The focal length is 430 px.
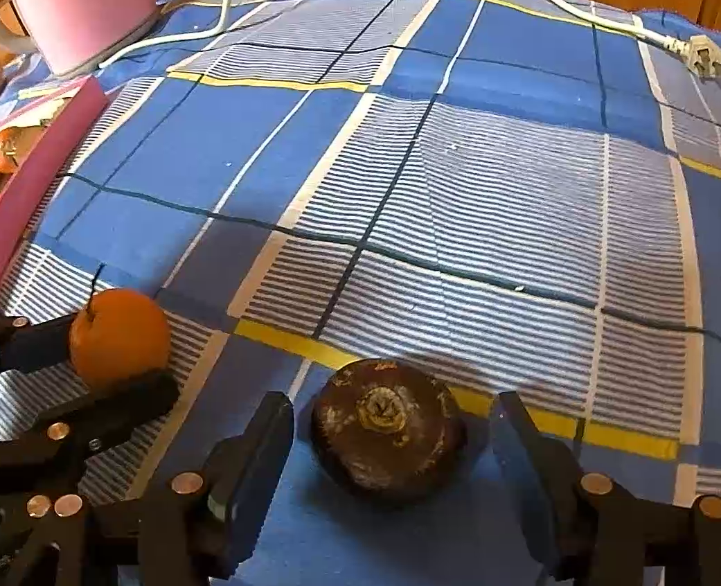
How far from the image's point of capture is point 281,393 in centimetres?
11.3

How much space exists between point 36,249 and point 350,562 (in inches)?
9.07

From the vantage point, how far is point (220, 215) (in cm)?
18.9

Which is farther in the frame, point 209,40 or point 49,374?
point 209,40

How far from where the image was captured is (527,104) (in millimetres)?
201

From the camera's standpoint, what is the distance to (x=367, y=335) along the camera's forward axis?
14.6cm

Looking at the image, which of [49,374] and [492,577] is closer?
[492,577]

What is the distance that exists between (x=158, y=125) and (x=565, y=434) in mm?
280

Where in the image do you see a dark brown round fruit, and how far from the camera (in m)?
[386, 429], 0.108 m

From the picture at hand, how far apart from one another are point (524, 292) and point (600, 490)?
0.288 feet

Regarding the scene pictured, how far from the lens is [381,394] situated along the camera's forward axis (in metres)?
0.11

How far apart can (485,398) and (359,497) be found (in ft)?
0.16

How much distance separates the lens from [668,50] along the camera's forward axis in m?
0.23

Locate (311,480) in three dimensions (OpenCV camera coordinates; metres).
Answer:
(-0.016, 0.057, 0.121)

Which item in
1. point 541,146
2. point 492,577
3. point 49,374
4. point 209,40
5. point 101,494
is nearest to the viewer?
point 492,577

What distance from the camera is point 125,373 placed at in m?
0.13

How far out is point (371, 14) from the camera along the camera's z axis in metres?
0.29

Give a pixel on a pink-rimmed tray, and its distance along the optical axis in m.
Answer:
(33, 190), 0.214 m

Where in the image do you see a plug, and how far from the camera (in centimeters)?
(705, 59), 19.5 centimeters

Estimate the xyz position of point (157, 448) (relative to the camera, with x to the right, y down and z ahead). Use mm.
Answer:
(-72, 54, 131)
